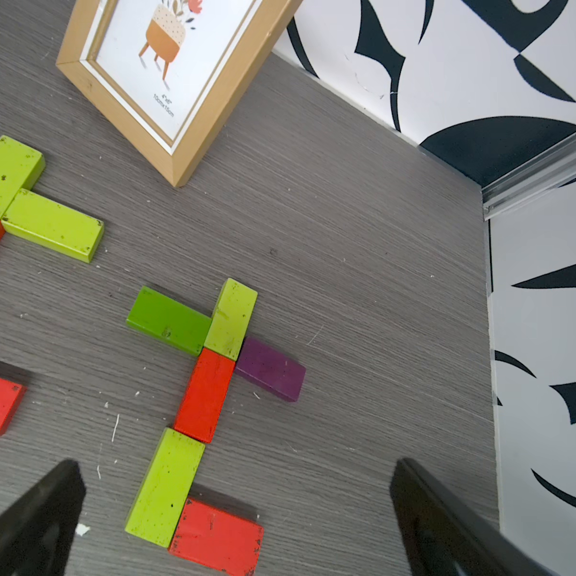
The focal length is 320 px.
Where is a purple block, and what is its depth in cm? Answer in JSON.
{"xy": [265, 365], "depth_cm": 26.2}
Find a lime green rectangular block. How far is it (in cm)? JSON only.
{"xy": [156, 510], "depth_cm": 20.6}
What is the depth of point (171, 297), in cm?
26.3
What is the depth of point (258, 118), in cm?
36.2
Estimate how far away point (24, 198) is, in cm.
23.3
